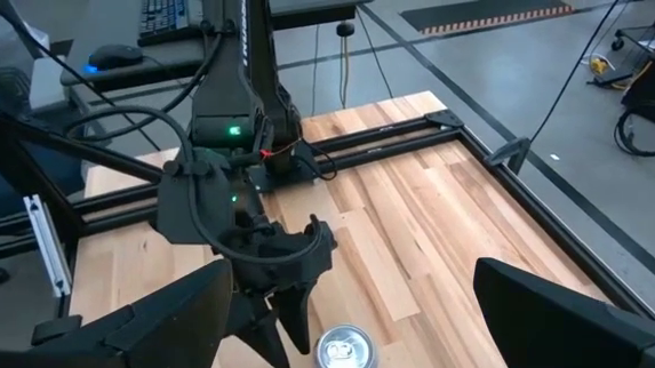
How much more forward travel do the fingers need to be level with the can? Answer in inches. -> 6.9
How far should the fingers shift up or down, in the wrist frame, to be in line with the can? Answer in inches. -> down: 7.8
